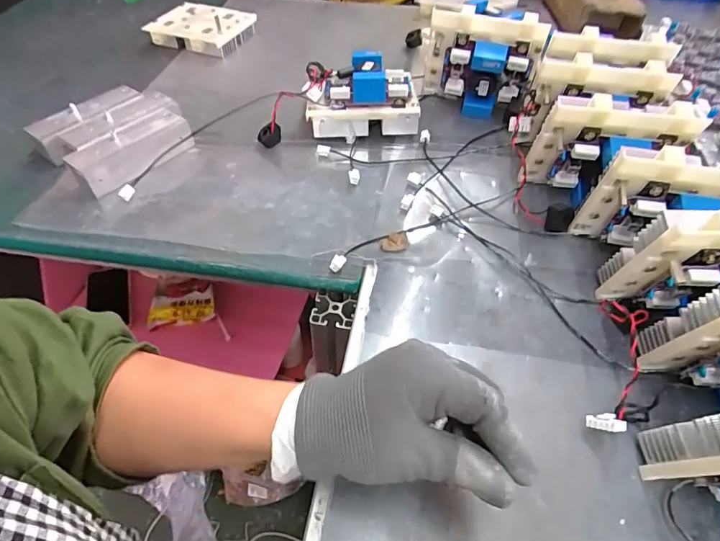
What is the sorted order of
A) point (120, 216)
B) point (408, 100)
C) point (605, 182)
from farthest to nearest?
point (408, 100) → point (120, 216) → point (605, 182)

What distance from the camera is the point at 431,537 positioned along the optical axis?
27.3 cm

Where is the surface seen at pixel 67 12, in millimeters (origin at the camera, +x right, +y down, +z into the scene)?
(-488, -430, 781)

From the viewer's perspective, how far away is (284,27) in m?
0.826

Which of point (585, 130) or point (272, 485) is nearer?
point (585, 130)

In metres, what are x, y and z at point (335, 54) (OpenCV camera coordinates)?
(-0.043, -0.375, 0.809)

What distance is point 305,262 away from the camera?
41.9 centimetres

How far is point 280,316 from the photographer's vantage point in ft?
2.943

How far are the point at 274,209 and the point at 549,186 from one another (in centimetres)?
28.6

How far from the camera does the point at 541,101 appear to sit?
0.472 metres

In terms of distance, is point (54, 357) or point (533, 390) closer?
point (54, 357)

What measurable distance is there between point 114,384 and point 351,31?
69.3cm

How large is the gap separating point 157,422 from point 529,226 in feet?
1.202

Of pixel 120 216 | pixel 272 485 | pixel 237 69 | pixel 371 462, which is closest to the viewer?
pixel 371 462

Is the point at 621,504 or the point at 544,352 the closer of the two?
the point at 621,504

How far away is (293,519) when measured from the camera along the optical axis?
3.230 feet

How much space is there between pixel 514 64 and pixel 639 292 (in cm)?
29.9

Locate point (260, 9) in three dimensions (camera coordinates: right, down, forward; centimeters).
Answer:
(-17.5, -45.6, 81.5)

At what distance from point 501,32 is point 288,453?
48.6cm

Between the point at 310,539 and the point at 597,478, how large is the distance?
191 millimetres

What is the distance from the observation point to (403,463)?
232mm

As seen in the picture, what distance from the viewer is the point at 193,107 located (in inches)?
23.18

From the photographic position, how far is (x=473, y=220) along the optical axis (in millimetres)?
461
